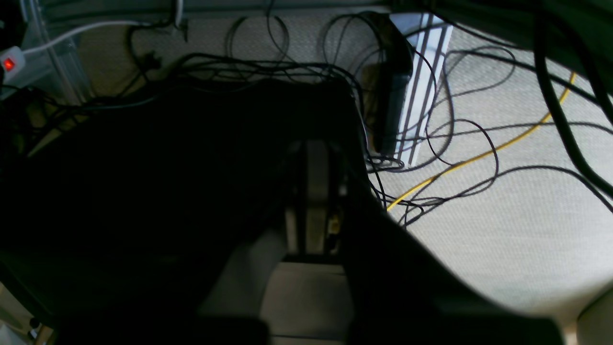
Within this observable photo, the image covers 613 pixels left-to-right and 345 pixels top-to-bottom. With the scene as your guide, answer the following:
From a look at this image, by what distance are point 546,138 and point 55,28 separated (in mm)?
1172

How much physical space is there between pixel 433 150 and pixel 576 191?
17.78 inches

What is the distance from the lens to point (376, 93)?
62.0cm

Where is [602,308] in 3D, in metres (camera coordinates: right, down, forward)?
(1.135, 0.522, 0.985)

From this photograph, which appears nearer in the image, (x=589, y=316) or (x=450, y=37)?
(x=450, y=37)

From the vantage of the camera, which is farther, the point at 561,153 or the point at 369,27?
the point at 561,153

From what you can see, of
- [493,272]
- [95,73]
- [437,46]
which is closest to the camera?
[437,46]

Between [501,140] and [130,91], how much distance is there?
0.973 metres

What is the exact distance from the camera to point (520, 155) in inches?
27.08

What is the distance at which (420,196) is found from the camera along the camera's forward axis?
0.793 meters

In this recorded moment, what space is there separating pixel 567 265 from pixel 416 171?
0.718m

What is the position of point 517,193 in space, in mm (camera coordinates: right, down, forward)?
(605, 53, 757)

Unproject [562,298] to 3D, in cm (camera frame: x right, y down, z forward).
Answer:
(100.2, 49.1, 101.8)

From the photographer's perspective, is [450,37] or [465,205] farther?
[465,205]

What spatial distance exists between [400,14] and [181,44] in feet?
1.576

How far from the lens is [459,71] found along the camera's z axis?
57.3 cm

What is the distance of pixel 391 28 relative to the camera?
521 mm

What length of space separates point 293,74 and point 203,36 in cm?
21.5

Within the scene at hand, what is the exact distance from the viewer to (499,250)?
0.906 meters

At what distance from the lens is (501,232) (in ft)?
2.804

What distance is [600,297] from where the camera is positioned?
0.997 m

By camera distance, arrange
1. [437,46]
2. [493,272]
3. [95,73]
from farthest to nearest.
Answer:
[493,272] > [95,73] > [437,46]

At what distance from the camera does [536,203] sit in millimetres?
772
